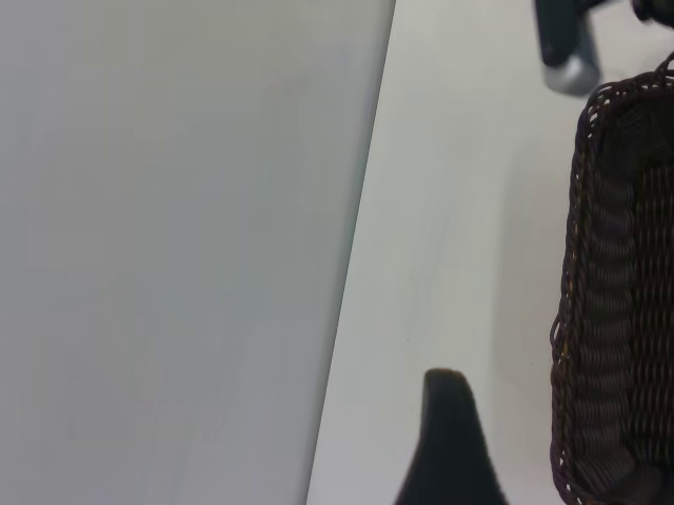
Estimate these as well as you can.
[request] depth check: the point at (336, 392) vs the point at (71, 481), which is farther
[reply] the point at (336, 392)
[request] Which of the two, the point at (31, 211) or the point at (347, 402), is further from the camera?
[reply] the point at (347, 402)
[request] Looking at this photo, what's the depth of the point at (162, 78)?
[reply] 51.0 cm
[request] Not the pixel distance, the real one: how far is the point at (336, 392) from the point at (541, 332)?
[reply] 22.2 cm
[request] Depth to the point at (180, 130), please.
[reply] 53.1 cm
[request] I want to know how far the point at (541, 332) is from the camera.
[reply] 56.0 cm
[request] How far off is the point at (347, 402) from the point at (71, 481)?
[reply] 26.4 cm
